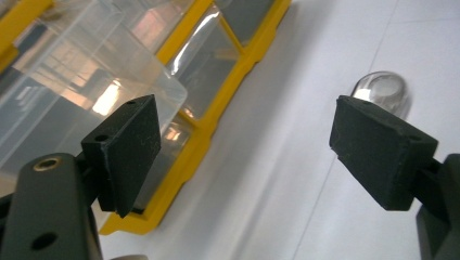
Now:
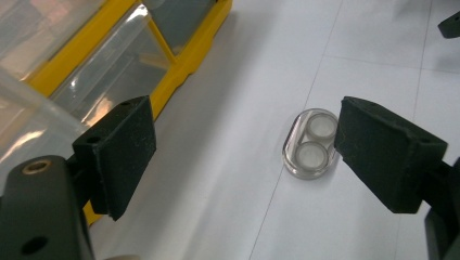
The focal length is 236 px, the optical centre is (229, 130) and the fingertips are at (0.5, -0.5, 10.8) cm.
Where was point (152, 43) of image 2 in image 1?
[224, 39]
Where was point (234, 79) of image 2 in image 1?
[297, 60]
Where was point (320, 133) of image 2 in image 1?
[383, 94]
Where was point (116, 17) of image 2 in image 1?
[195, 20]
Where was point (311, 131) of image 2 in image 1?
[373, 92]
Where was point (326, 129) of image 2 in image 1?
[389, 89]
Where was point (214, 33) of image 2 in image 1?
[277, 24]
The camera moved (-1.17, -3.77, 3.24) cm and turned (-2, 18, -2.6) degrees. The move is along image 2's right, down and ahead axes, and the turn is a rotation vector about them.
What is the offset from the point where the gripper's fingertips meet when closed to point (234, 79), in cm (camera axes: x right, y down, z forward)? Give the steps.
Match in image 1: (297, 60)
Lens distortion: small
With the camera's turn undone = (297, 60) rotated by (2, -18, 2.6) degrees = (225, 55)
Shift in y = 55 − 79 = -24 px
Pixels from centre = 55 − 130 = -75 px
Depth = (focal length × move down − pixels from centre × move ahead) ÷ shift = (236 × (-3.77) − (-75) × 3.24) ÷ (-24) = (-889.72 − (-243)) ÷ (-24) = -646.72 ÷ (-24) = 26.9 cm
Right of the camera = (x − centre x) × depth ÷ focal length = (234 − 229) × 26.9 ÷ 236 = 0.6 cm
Down from the camera = (y − centre y) × depth ÷ focal length = (79 − 130) × 26.9 ÷ 236 = -5.8 cm
From the fingertips = (right, down, depth) − fingertips = (0.6, -5.8, 26.9) − (0.5, -0.5, 10.8) = (0.1, -5.3, 16.1) cm
Between the fingers? no
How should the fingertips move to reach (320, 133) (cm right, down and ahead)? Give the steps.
Match in image 1: (383, 94)
Lens distortion: small
With the camera's turn undone = (383, 94) rotated by (2, -18, 2.6) degrees = (295, 95)
Shift in y = 95 − 133 = -38 px
Pixels from centre = 95 − 130 = -35 px
Depth = (focal length × move down − pixels from centre × move ahead) ÷ shift = (236 × (-3.77) − (-35) × 3.24) ÷ (-38) = (-889.72 − (-113.4)) ÷ (-38) = -776.32 ÷ (-38) = 20.4 cm
Right of the camera = (x − centre x) × depth ÷ focal length = (320 − 229) × 20.4 ÷ 236 = 7.9 cm
Down from the camera = (y − centre y) × depth ÷ focal length = (133 − 130) × 20.4 ÷ 236 = 0.3 cm
From the fingertips = (right, down, depth) − fingertips = (7.9, 0.3, 20.4) − (0.5, -0.5, 10.8) = (7.4, 0.8, 9.6) cm
Between the fingers? no
